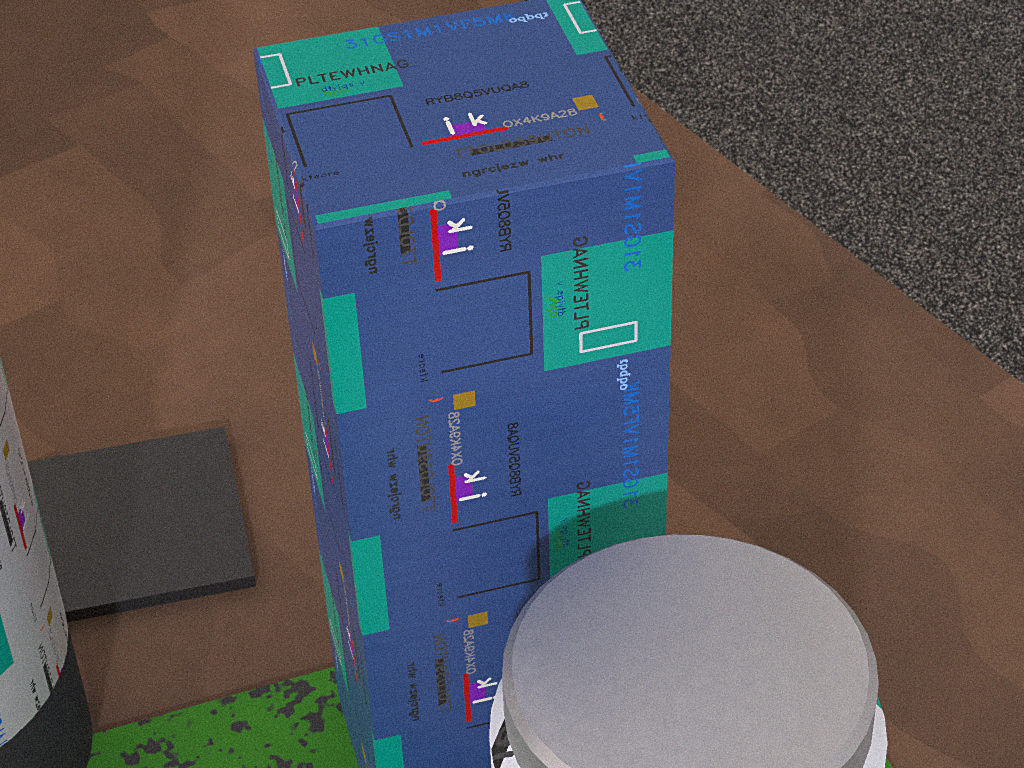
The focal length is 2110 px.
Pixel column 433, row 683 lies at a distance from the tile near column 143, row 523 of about 7 in.
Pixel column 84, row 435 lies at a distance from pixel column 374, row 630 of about 9 in.
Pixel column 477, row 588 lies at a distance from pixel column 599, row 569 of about 2 in.
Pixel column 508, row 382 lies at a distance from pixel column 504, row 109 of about 2 in.
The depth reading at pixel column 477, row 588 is 19 in.
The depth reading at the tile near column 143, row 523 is 25 in.
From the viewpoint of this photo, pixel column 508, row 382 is 17 in away.
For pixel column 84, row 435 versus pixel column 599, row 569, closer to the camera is pixel column 599, row 569.
